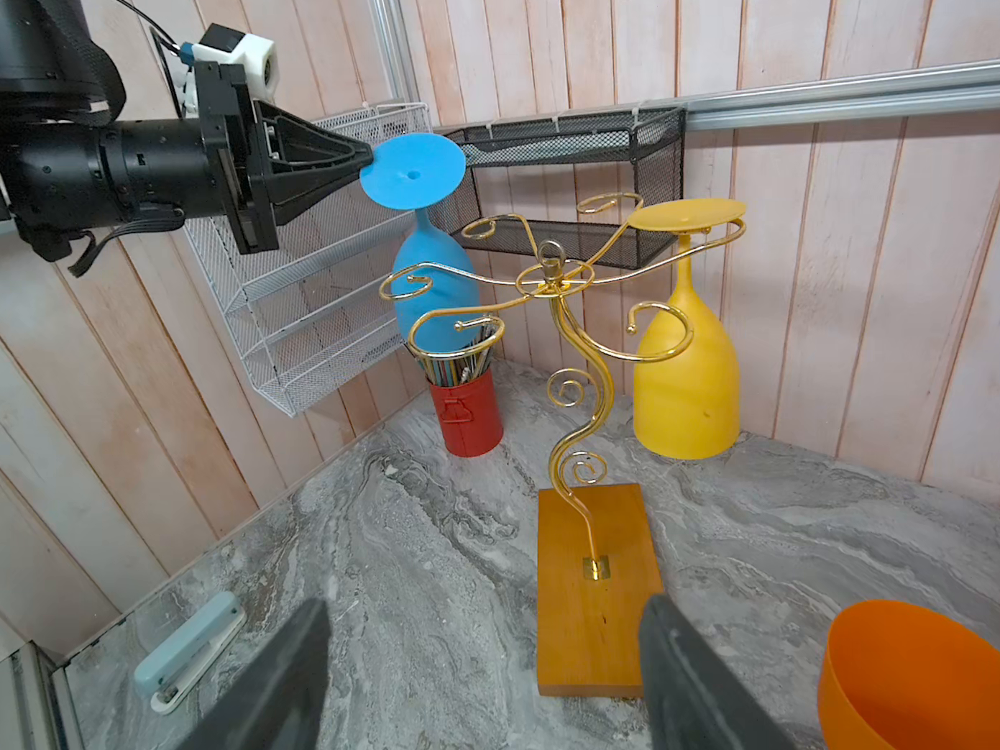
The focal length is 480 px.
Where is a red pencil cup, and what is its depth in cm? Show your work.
Pixel: (466, 405)
Edges: (440, 423), (498, 409)
Size in pixels = √((498 - 440)² + (423 - 409)²) = 60 px
True size ≈ 8.4 cm
Depth = focal length × true size / size in pixels = 480 × 8.4 / 60 = 67.2 cm
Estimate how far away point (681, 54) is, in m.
0.531
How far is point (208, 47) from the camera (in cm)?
33.0
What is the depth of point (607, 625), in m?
0.437
